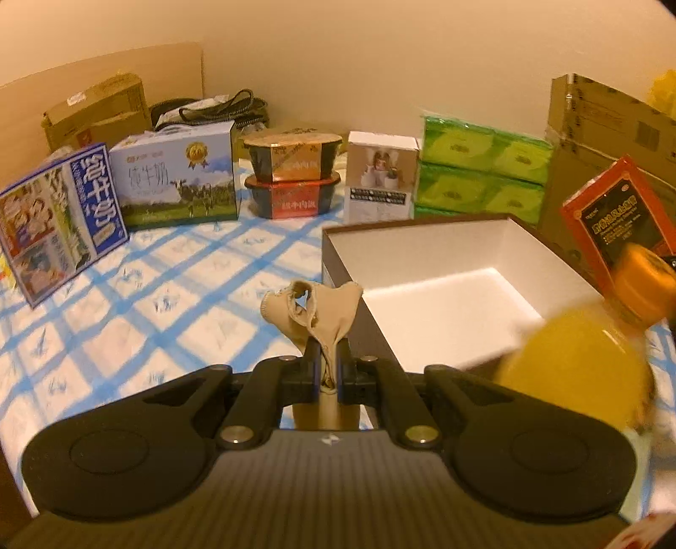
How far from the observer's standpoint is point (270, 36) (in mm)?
1099

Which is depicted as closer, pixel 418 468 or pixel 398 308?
pixel 418 468

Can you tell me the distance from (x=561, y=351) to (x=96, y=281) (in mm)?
644

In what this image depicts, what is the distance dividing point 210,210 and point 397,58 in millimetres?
865

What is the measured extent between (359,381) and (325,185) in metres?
0.593

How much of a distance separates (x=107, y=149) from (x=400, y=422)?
676mm

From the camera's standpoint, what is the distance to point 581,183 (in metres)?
0.431

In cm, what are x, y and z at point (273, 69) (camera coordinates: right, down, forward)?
(-25.4, -88.0, 118.5)

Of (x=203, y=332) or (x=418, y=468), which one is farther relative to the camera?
(x=203, y=332)

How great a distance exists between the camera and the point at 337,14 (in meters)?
0.933

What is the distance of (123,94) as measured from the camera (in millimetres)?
873

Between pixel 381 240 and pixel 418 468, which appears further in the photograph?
pixel 381 240

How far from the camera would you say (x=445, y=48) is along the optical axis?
0.841 meters

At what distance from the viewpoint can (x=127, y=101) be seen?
35.27 inches

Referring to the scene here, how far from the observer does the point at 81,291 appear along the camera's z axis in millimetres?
441

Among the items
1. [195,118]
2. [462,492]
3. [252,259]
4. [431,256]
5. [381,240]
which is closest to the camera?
[462,492]

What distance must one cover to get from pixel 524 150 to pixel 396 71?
71.9cm

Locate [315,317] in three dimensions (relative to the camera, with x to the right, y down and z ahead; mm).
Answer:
(-6, 21, 136)

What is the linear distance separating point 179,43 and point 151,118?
47.7 cm

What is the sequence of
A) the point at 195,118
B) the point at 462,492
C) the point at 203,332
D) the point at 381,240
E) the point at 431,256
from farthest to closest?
1. the point at 195,118
2. the point at 431,256
3. the point at 381,240
4. the point at 203,332
5. the point at 462,492

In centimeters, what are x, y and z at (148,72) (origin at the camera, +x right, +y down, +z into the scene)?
(-85.4, -91.8, 108.6)

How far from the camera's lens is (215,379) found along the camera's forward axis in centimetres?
8.3

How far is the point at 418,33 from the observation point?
85.0cm
